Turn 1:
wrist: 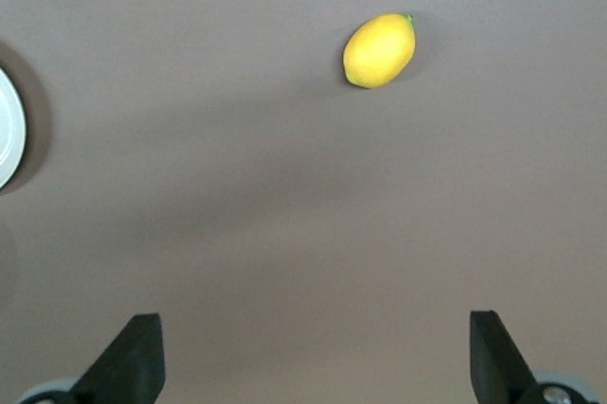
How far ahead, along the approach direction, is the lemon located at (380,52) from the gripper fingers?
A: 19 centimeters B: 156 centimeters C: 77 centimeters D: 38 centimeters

D

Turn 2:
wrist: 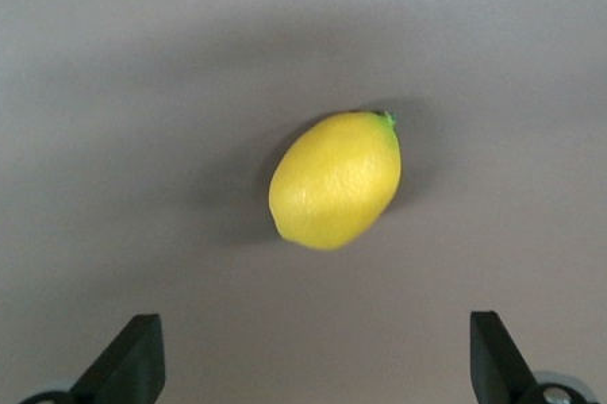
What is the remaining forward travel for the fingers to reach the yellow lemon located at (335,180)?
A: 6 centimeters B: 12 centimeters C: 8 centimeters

B

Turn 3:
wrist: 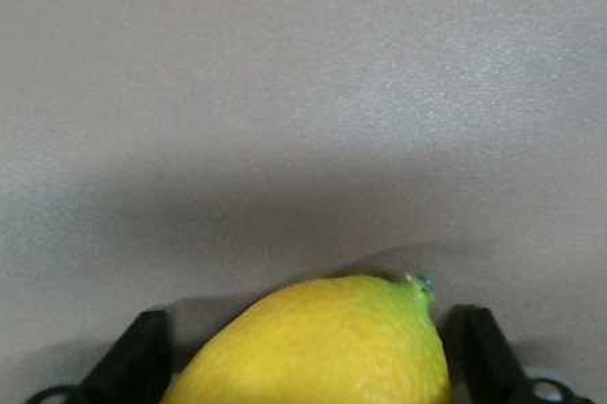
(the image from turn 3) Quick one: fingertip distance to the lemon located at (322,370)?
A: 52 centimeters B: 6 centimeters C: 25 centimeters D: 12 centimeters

B

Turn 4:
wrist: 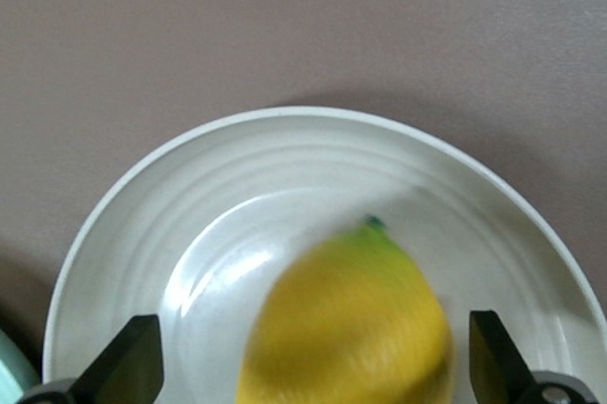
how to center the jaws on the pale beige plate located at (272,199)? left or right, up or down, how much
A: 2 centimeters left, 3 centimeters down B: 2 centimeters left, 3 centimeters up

B

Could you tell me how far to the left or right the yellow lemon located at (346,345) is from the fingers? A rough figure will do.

1 centimeter right

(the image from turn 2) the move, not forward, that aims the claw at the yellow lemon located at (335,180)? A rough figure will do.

0 centimeters right, 2 centimeters up

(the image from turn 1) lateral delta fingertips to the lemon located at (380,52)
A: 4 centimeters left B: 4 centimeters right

B

